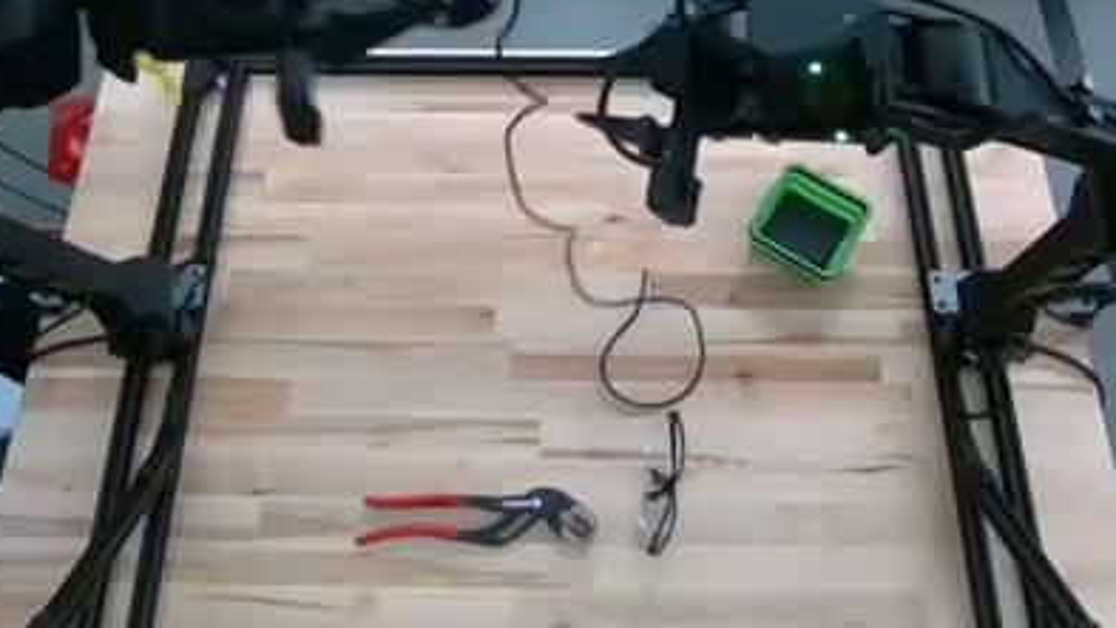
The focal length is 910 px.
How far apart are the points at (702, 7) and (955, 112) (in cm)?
18.0
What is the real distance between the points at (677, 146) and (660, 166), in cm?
3.5
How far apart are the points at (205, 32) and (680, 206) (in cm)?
31.9
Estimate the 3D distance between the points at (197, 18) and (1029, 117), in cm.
51.3
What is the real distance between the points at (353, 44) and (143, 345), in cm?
52.4
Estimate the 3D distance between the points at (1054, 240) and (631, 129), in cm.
41.0
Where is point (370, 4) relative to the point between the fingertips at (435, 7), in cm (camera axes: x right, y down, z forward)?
-3.9, 0.3, -2.0
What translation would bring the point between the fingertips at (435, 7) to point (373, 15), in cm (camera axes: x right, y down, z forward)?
-3.7, 1.0, -2.2
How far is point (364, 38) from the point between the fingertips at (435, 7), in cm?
5.1
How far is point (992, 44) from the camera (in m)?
0.56
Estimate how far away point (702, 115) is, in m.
0.56
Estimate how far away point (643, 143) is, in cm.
61.8
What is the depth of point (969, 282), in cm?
91.0
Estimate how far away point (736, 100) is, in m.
0.59
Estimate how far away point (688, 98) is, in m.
0.56
